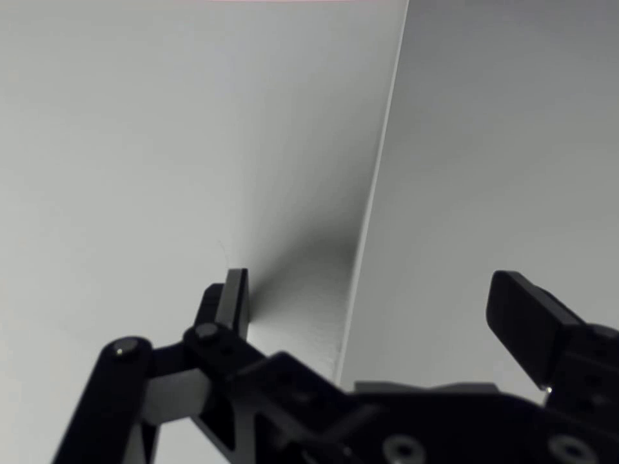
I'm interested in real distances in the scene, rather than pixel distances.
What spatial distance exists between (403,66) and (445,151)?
0.170m

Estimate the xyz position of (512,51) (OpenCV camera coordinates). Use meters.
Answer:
(0.362, -0.322, 0.815)

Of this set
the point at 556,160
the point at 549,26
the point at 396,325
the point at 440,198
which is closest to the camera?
the point at 396,325

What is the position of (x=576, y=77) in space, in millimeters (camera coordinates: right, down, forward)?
(482, -282, 837)

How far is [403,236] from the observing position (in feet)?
1.720

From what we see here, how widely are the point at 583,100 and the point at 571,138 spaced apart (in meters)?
0.122

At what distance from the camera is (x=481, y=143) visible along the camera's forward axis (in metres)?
0.653

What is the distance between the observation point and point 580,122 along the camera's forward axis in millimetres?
761

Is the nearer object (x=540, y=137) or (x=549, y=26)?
(x=540, y=137)

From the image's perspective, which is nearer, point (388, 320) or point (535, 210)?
point (388, 320)

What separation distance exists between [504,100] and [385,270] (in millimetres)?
413

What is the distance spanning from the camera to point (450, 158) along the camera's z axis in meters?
0.619

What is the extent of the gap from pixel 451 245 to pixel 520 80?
401 millimetres

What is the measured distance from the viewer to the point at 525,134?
0.698 meters

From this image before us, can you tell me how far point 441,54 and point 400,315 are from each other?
0.482 m

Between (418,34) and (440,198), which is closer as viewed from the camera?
(440,198)

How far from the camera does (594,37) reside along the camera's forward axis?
0.950 meters

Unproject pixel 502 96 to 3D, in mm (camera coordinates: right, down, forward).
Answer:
(309, -218, 732)

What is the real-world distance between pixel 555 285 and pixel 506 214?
0.104 m

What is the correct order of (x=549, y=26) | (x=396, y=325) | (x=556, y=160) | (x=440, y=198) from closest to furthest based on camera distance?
(x=396, y=325) → (x=440, y=198) → (x=556, y=160) → (x=549, y=26)

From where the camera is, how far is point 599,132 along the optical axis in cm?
76.5

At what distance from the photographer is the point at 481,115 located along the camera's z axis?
27.10 inches

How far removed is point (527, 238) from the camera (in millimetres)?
585
